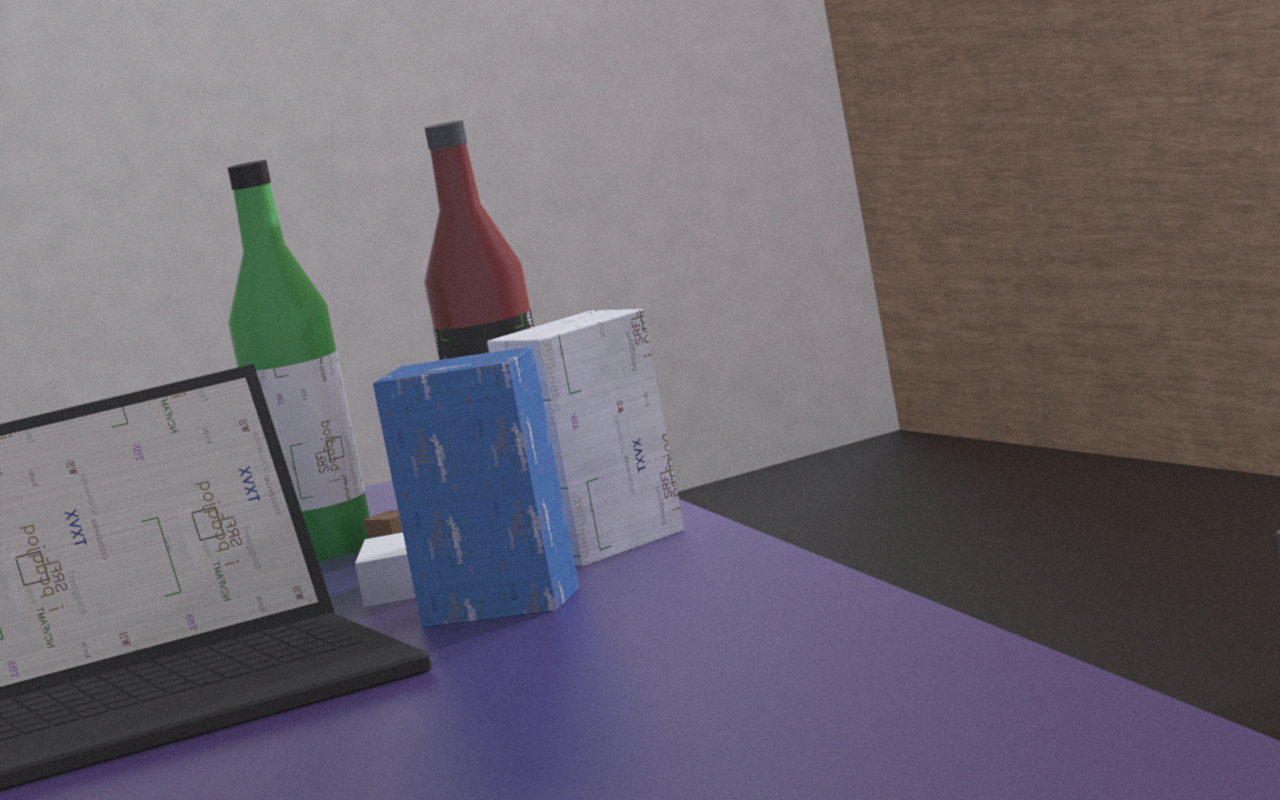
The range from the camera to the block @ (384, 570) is 2.4 m.
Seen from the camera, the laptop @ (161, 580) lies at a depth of 2.3 m.
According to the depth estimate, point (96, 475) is 2.3 m from the camera.
